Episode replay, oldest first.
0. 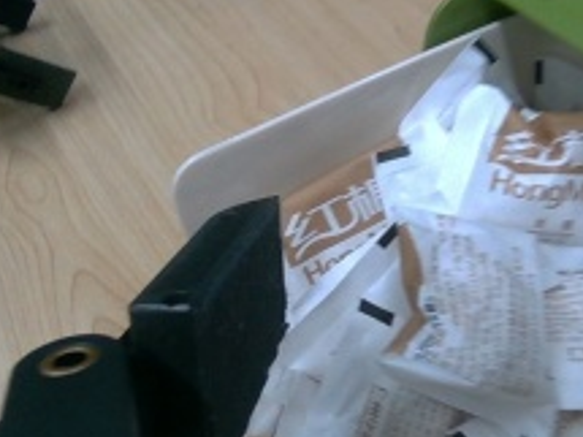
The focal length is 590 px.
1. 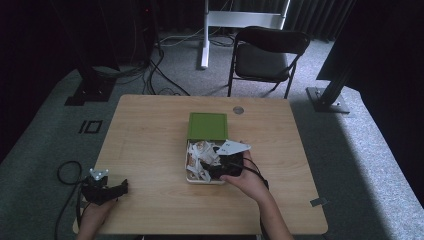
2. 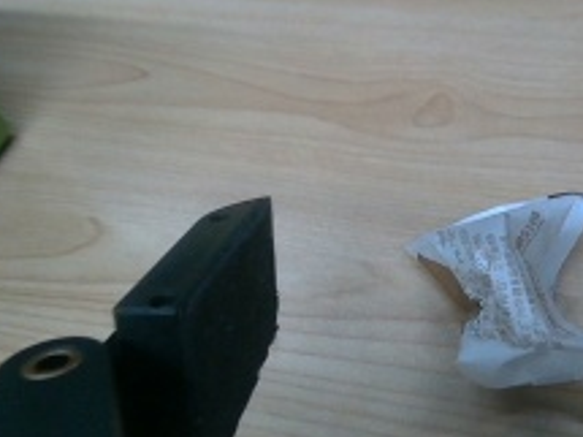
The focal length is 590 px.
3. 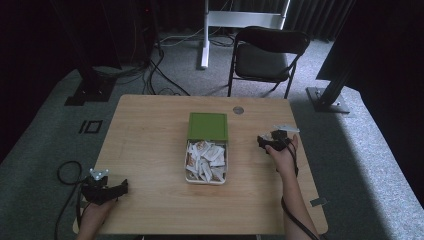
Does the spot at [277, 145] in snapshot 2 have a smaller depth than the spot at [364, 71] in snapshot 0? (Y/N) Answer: Y
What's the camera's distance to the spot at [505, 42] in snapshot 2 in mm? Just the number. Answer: 187
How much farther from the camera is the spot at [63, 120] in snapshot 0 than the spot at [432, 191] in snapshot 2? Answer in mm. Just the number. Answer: 188
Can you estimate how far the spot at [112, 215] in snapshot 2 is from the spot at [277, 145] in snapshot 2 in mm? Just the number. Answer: 53
